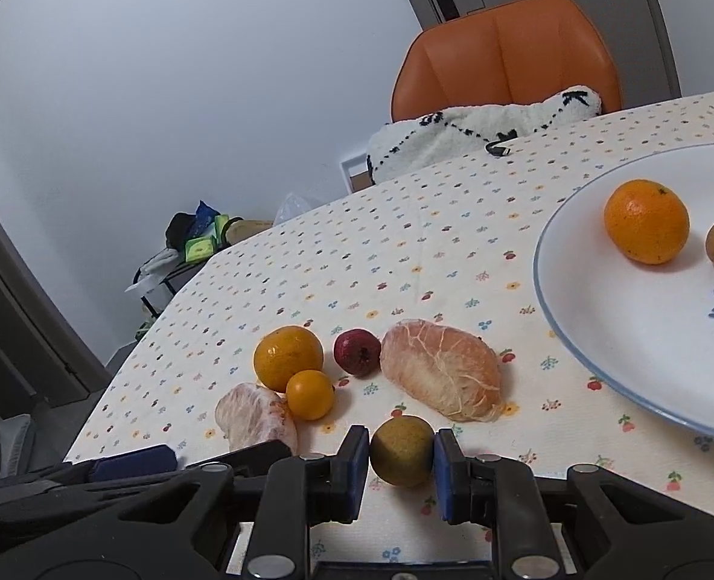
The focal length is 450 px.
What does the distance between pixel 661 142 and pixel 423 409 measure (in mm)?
303

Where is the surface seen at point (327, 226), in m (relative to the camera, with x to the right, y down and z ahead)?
(-0.031, -0.066, 0.466)

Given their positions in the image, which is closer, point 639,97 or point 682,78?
point 682,78

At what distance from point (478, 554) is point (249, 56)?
5.998 feet

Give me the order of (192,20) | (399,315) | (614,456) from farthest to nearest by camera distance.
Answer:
(192,20)
(399,315)
(614,456)

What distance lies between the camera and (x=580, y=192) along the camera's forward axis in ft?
0.683

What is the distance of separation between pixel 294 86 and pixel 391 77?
37.2 centimetres

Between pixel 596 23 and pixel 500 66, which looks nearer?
pixel 500 66

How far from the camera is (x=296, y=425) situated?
0.225 metres

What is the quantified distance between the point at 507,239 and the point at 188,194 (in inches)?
75.91

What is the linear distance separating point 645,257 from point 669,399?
0.082 m

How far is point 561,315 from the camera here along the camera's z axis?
0.493ft

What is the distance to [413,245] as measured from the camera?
0.337 meters

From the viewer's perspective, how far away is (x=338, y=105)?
64.42 inches

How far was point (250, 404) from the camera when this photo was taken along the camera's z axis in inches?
8.81

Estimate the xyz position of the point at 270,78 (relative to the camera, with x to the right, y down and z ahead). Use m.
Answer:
(-0.354, -0.831, 1.611)

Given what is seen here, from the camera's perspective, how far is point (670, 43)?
46.37 inches

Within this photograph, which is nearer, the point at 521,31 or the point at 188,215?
the point at 521,31

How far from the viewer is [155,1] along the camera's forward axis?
146.7 cm

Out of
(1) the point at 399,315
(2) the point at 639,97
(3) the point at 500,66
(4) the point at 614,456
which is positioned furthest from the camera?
(2) the point at 639,97

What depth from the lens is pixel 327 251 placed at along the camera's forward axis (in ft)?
1.331

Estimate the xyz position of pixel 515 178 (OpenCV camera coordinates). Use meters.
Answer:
(0.132, -0.097, 0.360)

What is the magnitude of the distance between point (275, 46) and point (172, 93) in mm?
502
